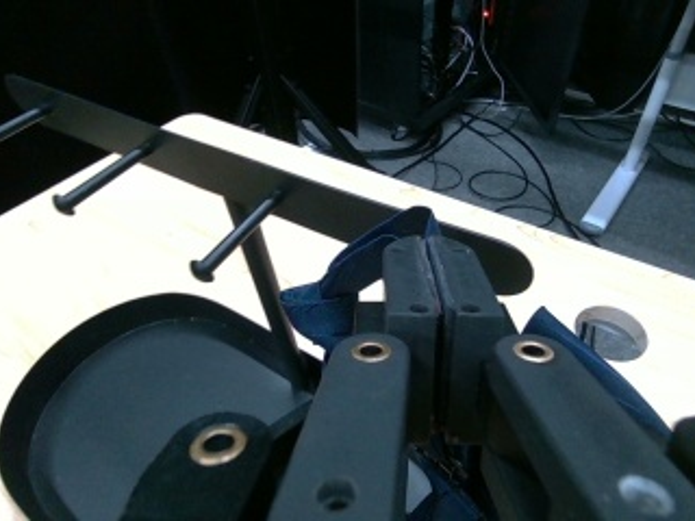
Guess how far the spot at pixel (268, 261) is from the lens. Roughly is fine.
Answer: About 23 cm
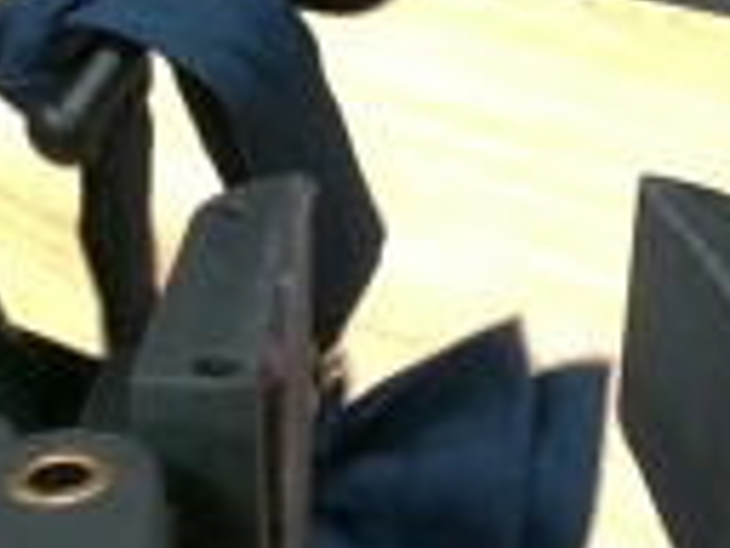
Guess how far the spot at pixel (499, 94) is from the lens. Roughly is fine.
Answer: About 40 cm
